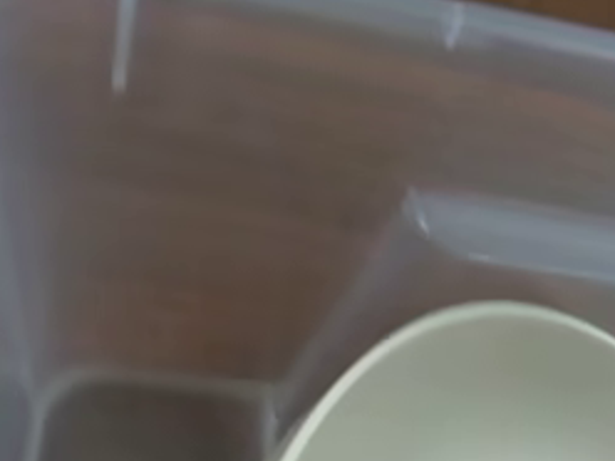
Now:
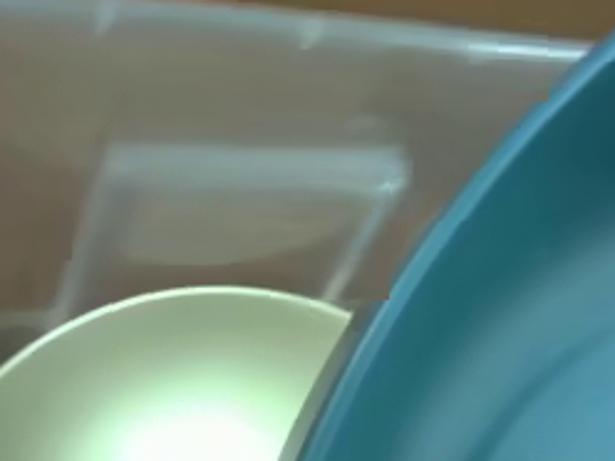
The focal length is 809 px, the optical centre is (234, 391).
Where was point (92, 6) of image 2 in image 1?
[443, 12]
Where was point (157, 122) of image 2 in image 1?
[475, 174]
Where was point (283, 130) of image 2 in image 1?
out of view
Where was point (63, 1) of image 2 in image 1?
[403, 5]
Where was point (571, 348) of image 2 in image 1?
out of view
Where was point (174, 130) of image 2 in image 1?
[493, 186]
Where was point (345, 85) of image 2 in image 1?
out of view
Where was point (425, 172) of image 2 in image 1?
out of view
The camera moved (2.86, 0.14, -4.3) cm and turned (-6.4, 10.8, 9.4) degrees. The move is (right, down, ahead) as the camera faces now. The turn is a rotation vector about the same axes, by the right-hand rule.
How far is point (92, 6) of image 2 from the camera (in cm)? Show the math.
In image 1: (443, 12)
Lens distortion: small
With the camera's turn undone = (443, 12) rotated by (6.4, -10.8, -9.4) degrees = (221, -112)
Parallax in x = 221 − 92 = 129 px
Pixels from centre = 221 − 234 = -13 px
Depth = (focal length × move right − pixels from centre × move ahead) ÷ parallax = (809 × 2.86 − (-13) × (-4.3)) ÷ 129 = (2313.74 − 55.9) ÷ 129 = 2257.84 ÷ 129 = 17.5 cm
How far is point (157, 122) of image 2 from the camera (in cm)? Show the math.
In image 1: (475, 174)
Lens distortion: small
With the camera's turn undone = (475, 174) rotated by (6.4, -10.8, -9.4) degrees = (277, 58)
Parallax in x = 277 − 157 = 120 px
Pixels from centre = 277 − 234 = 43 px
Depth = (focal length × move right − pixels from centre × move ahead) ÷ parallax = (809 × 2.86 − 43 × (-4.3)) ÷ 120 = (2313.74 − (-184.9)) ÷ 120 = 2498.64 ÷ 120 = 20.8 cm
